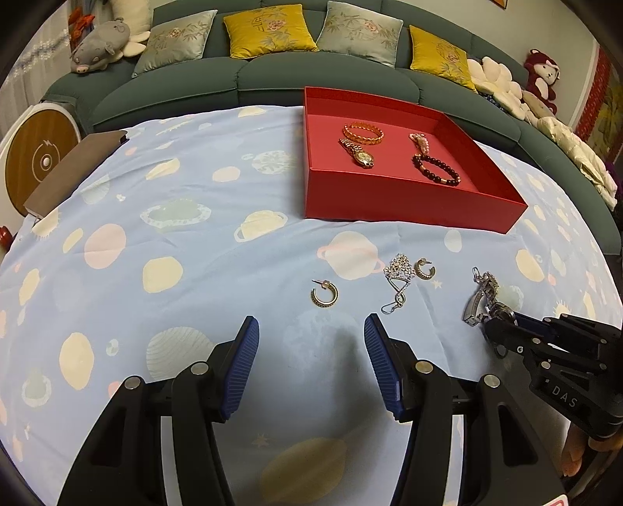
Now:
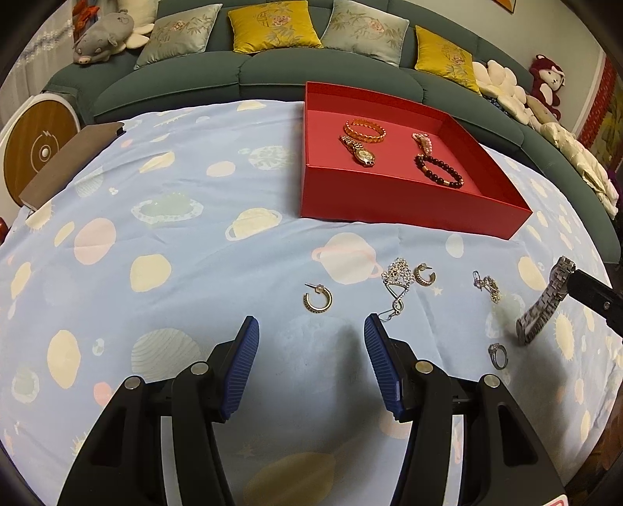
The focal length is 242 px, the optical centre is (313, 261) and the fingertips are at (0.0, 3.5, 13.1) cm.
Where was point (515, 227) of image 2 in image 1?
[512, 221]
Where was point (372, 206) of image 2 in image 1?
[372, 206]
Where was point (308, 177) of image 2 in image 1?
[311, 180]
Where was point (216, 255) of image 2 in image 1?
[225, 257]
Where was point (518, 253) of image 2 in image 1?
[516, 247]
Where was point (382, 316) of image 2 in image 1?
[386, 309]
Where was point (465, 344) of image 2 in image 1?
[466, 337]
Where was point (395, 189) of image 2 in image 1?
[394, 189]
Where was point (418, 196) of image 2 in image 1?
[416, 195]
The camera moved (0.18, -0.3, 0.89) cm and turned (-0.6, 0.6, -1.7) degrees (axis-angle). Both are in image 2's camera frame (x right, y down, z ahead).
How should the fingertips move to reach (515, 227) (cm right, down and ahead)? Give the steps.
Same point in image 1: (512, 221)
Lens distortion: too large to triangulate
Depth by eye ≈ 18.8 cm
Right of the camera ≈ 21.6 cm
Down from the camera ≈ -3.7 cm
From the fingertips = (right, down, depth) - fingertips = (21.6, -3.7, 18.8) - (0.0, 3.5, 13.1) = (21.6, -7.2, 5.7) cm
Is that point where the fingertips would close? no
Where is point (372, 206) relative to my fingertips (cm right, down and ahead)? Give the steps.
Same point in image 1: (372, 206)
Lens distortion: small
With the camera's turn undone = (372, 206) rotated by (0.6, -0.6, 1.7) degrees = (371, 205)
Parallax in x = 371 - 372 = -1 px, too small to triangulate
Depth by eye ≈ 17.3 cm
Right of the camera ≈ 4.4 cm
Down from the camera ≈ -4.1 cm
From the fingertips = (right, down, depth) - fingertips = (4.4, -4.1, 17.3) - (0.0, 3.5, 13.1) = (4.4, -7.6, 4.2) cm
Is that point where the fingertips would close? no
